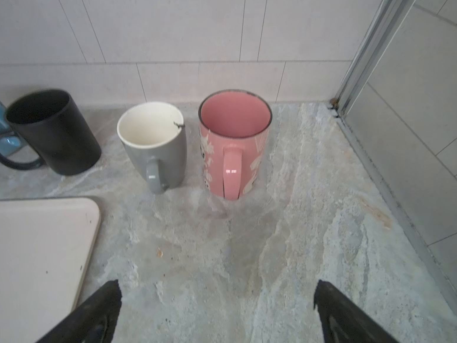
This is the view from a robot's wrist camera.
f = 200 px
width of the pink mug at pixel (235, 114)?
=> 3.1 inches
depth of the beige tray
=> 10.1 inches
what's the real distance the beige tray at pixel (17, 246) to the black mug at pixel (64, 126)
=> 6.2 inches
